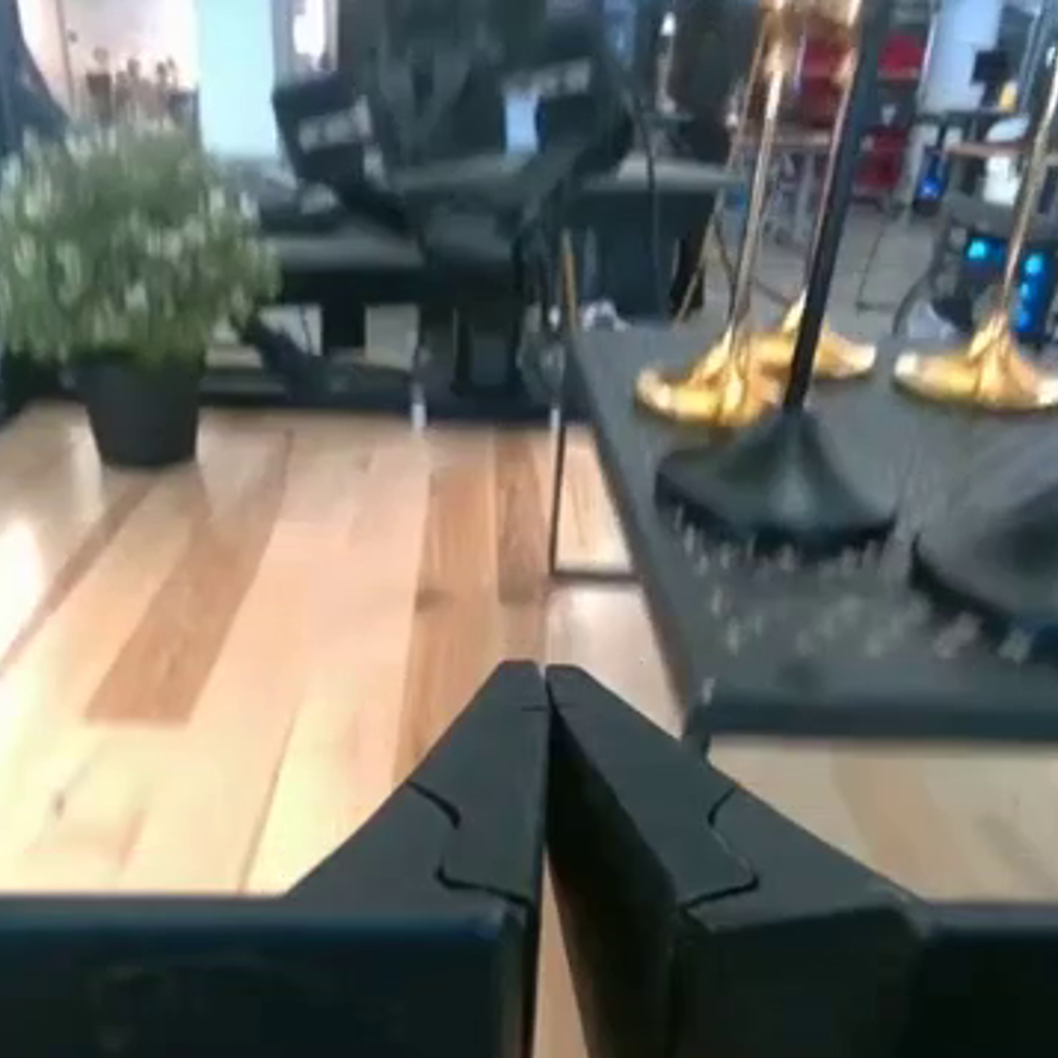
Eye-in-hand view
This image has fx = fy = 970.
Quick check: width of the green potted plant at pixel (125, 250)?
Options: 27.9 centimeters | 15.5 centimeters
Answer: 15.5 centimeters
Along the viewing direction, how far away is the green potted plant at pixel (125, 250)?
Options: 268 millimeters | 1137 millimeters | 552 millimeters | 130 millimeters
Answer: 552 millimeters
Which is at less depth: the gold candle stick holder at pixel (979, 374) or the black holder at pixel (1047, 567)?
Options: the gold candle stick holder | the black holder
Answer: the black holder
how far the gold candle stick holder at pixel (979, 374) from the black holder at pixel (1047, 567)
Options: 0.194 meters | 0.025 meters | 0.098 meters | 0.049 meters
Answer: 0.194 meters
